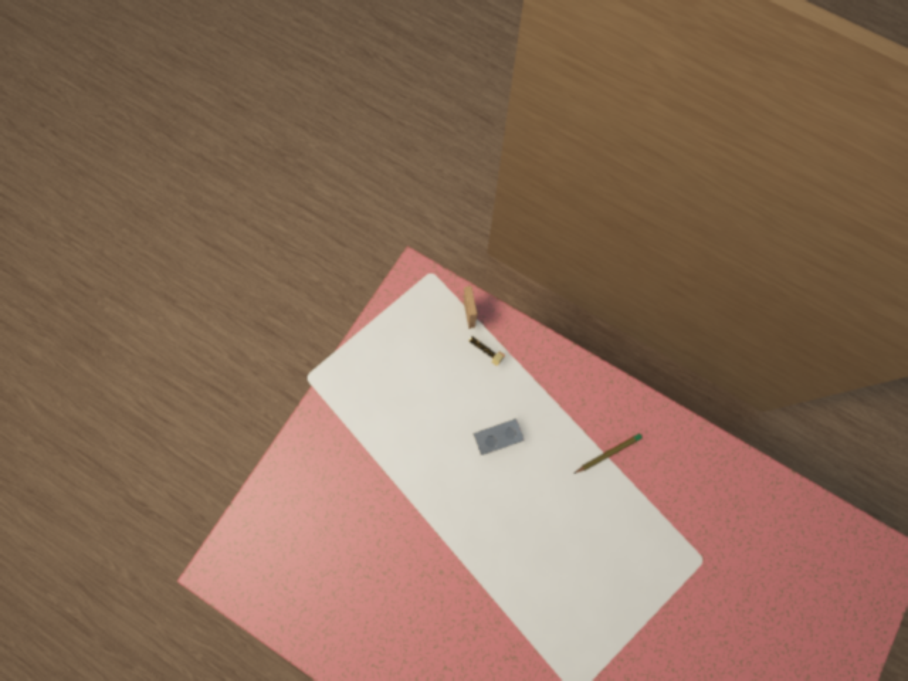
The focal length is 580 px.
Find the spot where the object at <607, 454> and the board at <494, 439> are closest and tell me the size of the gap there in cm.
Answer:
8.0
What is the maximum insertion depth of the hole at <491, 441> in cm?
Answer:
1.2
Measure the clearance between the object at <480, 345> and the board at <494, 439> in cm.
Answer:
7.9
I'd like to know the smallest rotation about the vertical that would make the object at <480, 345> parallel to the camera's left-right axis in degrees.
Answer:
37
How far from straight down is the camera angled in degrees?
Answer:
14
